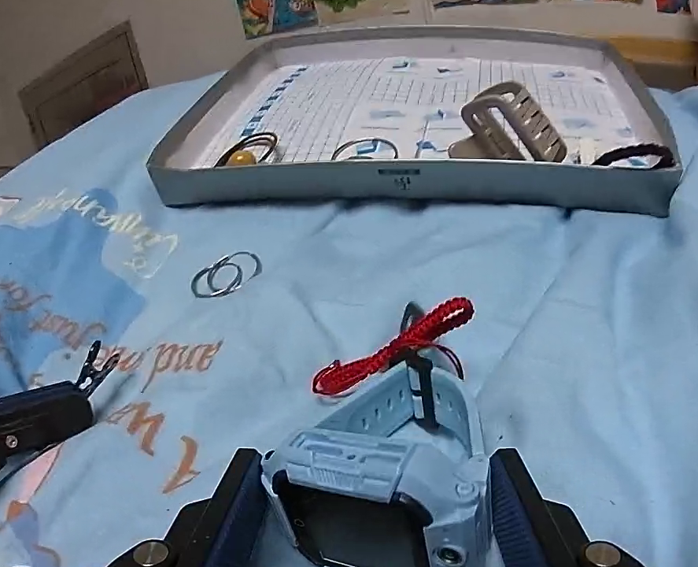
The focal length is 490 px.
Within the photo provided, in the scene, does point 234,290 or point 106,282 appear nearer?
point 234,290

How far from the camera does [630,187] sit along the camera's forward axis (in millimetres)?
231

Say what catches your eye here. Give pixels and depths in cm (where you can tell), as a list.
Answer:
- red braided cord [396, 350]
- light blue smartwatch [384, 499]: 8.6 cm

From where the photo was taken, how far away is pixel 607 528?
92mm

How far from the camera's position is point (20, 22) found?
160.3cm

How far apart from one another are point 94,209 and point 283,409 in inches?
10.61

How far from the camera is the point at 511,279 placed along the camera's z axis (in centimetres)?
19.9

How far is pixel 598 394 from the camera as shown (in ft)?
0.418

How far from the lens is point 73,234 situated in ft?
1.034

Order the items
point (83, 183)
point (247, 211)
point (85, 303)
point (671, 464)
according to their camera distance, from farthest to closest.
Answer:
point (83, 183), point (247, 211), point (85, 303), point (671, 464)

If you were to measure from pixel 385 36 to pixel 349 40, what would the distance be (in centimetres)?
3.8

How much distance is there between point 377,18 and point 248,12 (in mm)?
400

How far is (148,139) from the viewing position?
400 mm

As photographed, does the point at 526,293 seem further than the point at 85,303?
No

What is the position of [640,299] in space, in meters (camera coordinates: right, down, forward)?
(0.111, 0.004, 0.161)

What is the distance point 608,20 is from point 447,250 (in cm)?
103.9

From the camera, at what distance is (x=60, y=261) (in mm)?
292

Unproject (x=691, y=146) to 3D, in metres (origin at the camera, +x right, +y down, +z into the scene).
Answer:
(0.234, -0.103, 0.267)
